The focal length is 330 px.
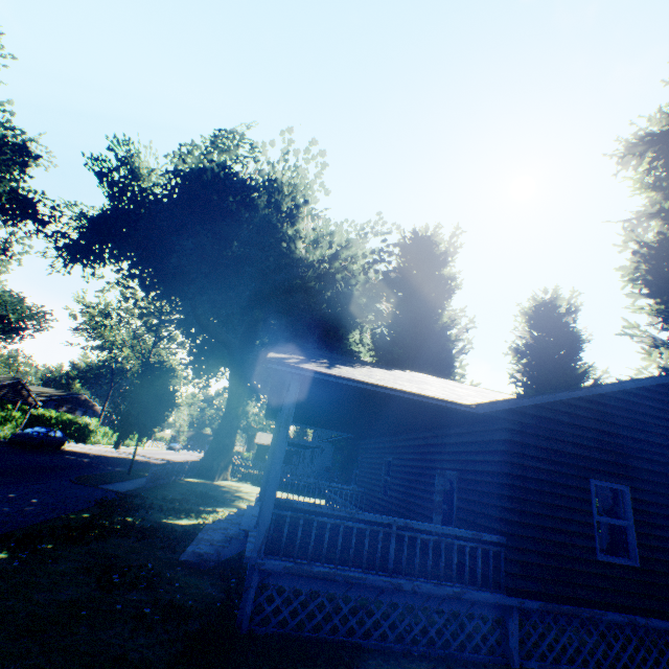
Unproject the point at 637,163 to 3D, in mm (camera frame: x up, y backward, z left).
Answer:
(9764, -19109, -17288)

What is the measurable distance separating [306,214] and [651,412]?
78.5ft

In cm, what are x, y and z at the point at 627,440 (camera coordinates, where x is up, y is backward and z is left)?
(-259, -816, -715)

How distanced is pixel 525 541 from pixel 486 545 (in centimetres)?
83

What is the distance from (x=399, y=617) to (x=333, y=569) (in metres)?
2.73

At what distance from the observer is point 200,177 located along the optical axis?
76.2ft

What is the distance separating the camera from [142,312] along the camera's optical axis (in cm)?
4278

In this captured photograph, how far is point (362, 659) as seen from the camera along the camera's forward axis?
17.9 ft

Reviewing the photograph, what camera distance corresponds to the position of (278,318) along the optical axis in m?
30.1

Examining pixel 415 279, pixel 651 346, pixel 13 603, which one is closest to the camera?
pixel 13 603

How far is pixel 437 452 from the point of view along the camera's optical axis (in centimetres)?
1042

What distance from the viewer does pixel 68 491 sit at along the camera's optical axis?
13.2 m

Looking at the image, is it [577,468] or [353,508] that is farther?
[353,508]

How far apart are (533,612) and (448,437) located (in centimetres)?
418

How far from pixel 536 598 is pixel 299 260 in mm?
25874

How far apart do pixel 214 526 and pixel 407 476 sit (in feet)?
22.0

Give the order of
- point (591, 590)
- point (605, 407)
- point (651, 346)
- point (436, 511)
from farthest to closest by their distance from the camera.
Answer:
point (651, 346) > point (436, 511) > point (605, 407) > point (591, 590)

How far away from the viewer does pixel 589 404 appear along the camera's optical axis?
8289 mm

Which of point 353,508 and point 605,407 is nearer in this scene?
point 605,407

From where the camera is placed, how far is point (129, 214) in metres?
27.5

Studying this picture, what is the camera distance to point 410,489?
11641 millimetres

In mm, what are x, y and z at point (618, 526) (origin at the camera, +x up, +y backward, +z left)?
(-8136, -14188, -12037)

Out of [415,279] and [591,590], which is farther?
[415,279]
